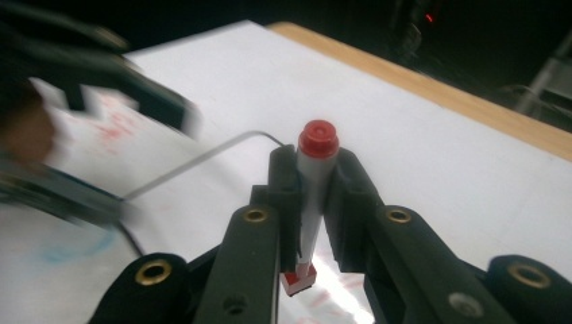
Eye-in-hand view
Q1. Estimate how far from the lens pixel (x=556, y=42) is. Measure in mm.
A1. Pixel (x=556, y=42) sits about 1198 mm away.

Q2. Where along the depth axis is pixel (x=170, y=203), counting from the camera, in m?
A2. Its depth is about 0.240 m.

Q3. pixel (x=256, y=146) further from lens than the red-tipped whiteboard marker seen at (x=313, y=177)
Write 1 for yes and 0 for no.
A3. 1

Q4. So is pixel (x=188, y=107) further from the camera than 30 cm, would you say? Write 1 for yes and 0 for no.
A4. 0

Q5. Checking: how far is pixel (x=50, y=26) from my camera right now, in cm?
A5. That's 15.5 cm.

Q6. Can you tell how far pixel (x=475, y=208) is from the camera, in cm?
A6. The depth is 24.9 cm.

